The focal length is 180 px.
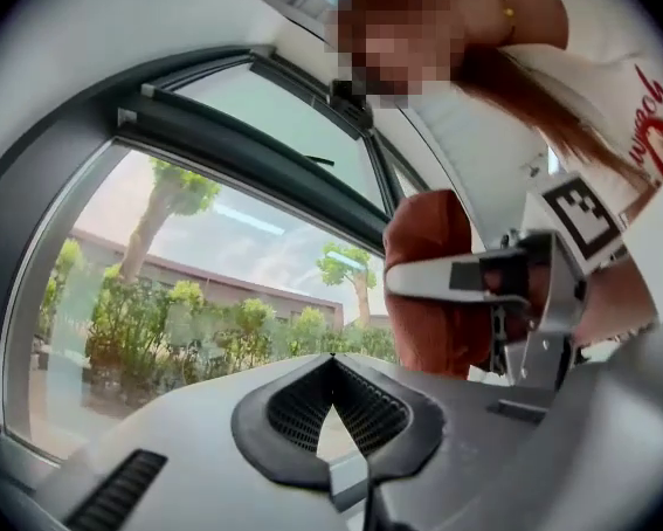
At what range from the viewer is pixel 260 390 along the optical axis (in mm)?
64

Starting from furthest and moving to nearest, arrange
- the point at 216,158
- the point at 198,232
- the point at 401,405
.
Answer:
the point at 198,232, the point at 216,158, the point at 401,405

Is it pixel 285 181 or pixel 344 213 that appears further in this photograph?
pixel 344 213

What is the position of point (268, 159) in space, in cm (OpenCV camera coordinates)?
(-9.1, -15.4, 22.7)

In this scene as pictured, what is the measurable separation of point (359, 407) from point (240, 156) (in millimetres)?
296

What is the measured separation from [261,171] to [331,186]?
11.8cm

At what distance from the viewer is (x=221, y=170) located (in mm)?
211

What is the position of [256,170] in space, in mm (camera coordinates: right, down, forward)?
(-108, -138, 226)

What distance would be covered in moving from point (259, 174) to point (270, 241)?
16.1 cm

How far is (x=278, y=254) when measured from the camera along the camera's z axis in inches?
14.89

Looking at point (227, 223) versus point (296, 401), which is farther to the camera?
point (227, 223)

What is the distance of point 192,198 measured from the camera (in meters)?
0.277

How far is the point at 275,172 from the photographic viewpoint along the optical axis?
237mm

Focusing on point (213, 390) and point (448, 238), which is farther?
point (448, 238)

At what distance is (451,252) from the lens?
4.58 inches

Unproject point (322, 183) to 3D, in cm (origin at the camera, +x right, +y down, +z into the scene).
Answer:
(-1.6, -13.8, 27.9)

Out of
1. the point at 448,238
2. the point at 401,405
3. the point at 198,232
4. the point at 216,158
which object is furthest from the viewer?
the point at 198,232

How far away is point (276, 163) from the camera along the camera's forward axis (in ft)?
0.768

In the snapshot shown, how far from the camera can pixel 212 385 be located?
62 millimetres

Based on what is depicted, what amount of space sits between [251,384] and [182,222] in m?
0.345

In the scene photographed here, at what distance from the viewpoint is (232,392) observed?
0.060 m

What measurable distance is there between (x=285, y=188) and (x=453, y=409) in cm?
29.6

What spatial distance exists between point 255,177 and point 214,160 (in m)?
0.063
